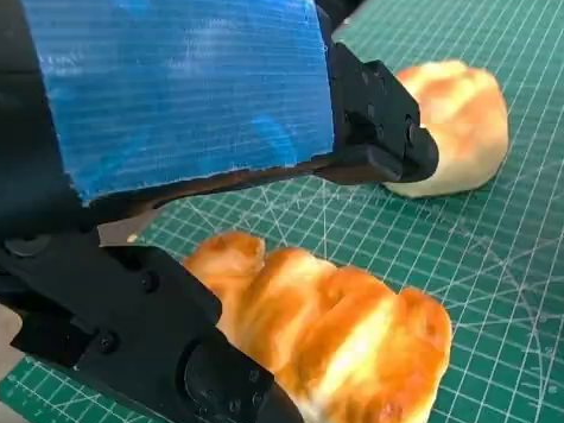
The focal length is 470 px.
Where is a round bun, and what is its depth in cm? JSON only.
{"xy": [462, 125], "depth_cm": 22.3}
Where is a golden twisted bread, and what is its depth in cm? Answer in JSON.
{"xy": [330, 345], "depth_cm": 14.7}
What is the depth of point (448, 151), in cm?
22.3
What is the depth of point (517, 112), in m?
0.28
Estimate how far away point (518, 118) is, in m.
0.28
